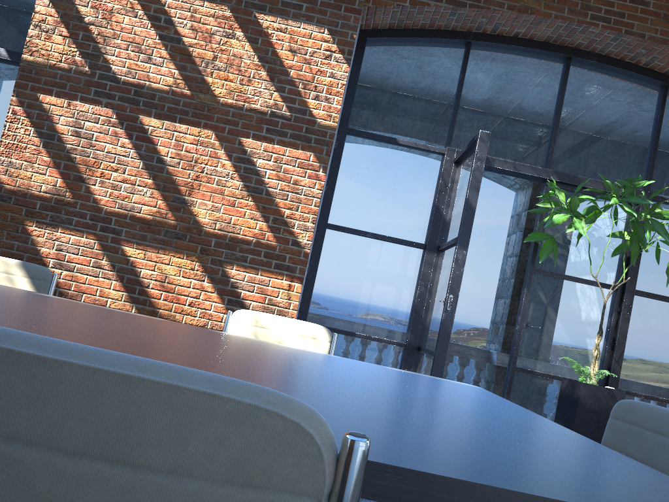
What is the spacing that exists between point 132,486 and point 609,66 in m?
5.46

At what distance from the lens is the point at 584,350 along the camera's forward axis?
15.8 feet

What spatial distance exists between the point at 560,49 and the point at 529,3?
0.57 m

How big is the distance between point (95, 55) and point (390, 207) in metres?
2.56

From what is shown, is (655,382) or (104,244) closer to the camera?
(104,244)

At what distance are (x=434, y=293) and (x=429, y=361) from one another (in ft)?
2.00

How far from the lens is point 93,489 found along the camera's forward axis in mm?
445

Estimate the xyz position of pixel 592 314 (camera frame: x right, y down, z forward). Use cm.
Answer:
(216, 34, 484)

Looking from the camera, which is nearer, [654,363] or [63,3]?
[63,3]

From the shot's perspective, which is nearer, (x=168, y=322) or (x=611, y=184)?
(x=168, y=322)

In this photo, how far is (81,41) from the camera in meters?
4.37

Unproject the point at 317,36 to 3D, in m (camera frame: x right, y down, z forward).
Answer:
(-0.13, -1.82, 4.42)

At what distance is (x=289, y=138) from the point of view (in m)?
4.37

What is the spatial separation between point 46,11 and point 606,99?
4574 mm

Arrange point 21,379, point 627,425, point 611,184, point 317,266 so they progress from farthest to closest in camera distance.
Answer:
1. point 317,266
2. point 611,184
3. point 627,425
4. point 21,379

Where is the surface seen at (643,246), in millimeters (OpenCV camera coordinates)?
(2327, -211, 4354)

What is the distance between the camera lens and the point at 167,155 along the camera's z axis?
434cm

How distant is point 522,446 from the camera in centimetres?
115

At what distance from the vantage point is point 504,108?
4927mm

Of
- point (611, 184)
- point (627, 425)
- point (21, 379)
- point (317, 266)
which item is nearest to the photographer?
point (21, 379)

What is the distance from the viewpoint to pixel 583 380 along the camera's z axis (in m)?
4.17

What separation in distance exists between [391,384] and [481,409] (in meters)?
0.30

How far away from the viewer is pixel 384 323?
15.7ft
